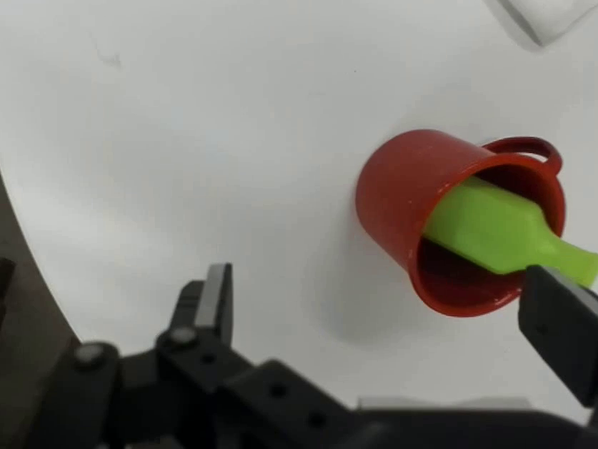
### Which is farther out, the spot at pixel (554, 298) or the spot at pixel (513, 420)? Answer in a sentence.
The spot at pixel (554, 298) is further.

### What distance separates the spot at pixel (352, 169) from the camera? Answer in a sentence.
The depth is 31.8 cm.

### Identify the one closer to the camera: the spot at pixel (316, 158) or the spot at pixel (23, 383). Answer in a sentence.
The spot at pixel (316, 158) is nearer the lens.

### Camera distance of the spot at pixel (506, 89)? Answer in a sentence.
The depth is 33.0 cm.

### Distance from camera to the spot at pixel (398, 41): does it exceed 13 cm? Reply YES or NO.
YES

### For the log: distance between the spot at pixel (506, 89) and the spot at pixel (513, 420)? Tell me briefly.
Somewhere around 27.7 cm.

